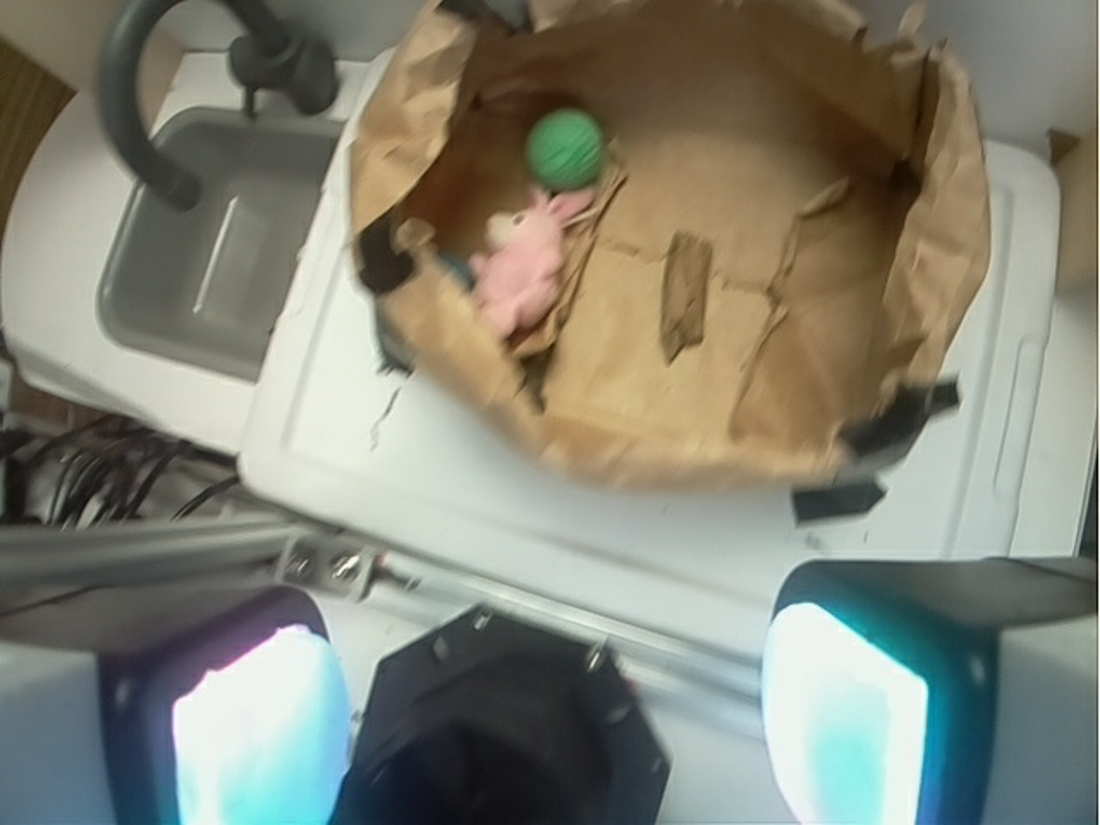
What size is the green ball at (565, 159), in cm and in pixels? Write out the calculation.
Actual size ≈ 3.9 cm
Opposite edges: (565, 109), (565, 189)
Apparent size = 189 − 109 = 80 px
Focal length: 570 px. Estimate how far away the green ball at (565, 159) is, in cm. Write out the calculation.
Distance from the camera = focal length × actual size / apparent size = 570 × 3.9 / 80 = 27.8 cm
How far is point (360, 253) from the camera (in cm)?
20.8
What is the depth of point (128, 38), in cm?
23.5
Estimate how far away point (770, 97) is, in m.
0.280
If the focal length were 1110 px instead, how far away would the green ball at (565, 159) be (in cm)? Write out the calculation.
Distance from the camera = focal length × actual size / apparent size = 1110 × 3.9 / 80 = 54.1 cm
